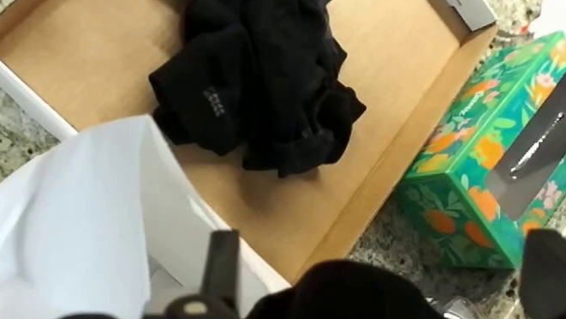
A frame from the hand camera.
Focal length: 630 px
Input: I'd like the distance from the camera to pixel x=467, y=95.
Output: I'd estimate 25.8 in.
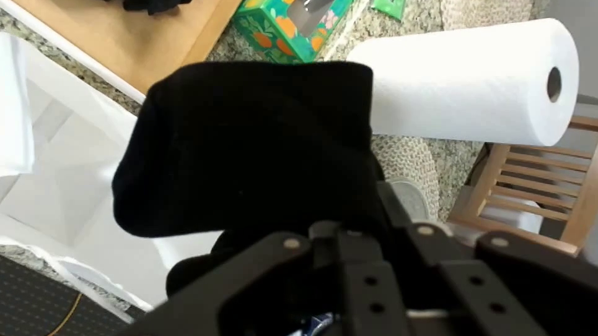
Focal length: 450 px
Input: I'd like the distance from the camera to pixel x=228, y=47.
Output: I'd estimate 27.4 in.
